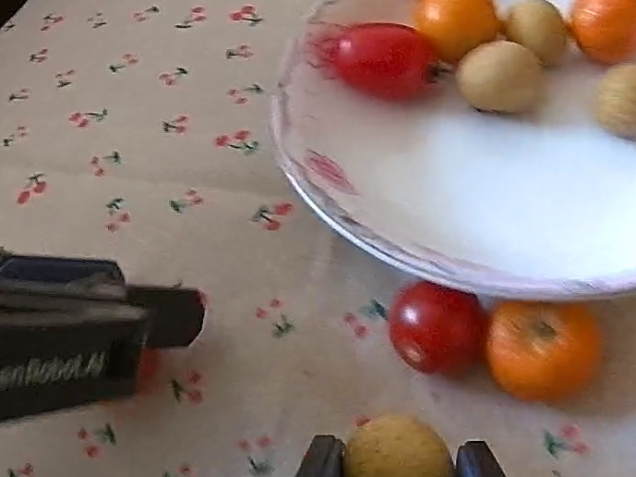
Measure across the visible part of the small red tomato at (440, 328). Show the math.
Real size ≈ 2.8 cm
Edges: (388, 322), (485, 335)
Apparent size = sqrt((485 - 388)^2 + (335 - 322)^2) = 98 px
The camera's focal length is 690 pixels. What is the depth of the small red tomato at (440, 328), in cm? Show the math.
Distance = focal length * real size / apparent size = 690 * 2.8 / 98 = 19.7 cm
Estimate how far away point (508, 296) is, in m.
0.177
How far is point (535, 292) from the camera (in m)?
0.175
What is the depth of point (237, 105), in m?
0.274
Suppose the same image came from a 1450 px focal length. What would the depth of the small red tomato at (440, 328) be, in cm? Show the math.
Distance = focal length * real size / apparent size = 1450 * 2.8 / 98 = 41.4 cm
